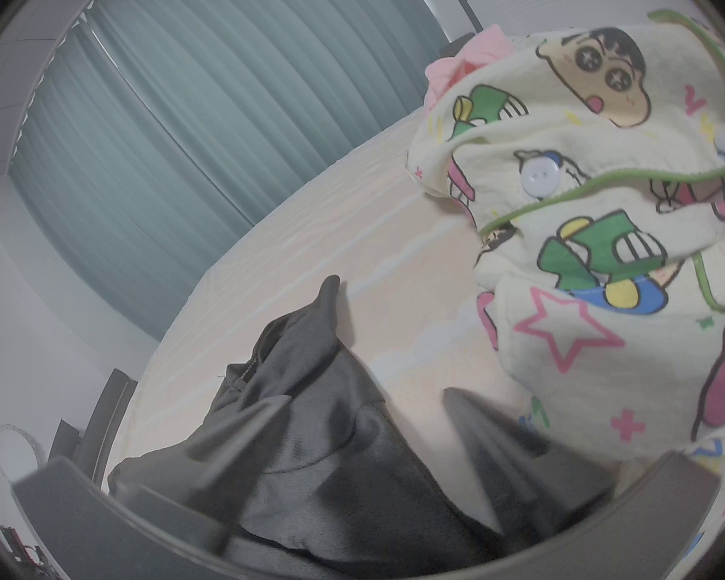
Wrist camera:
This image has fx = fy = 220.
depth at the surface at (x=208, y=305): 46.7 cm.
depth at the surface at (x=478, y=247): 12.4 cm.
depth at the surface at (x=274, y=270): 32.0 cm.
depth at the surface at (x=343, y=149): 116.3 cm.
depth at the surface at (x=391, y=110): 107.6 cm.
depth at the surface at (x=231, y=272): 54.3 cm.
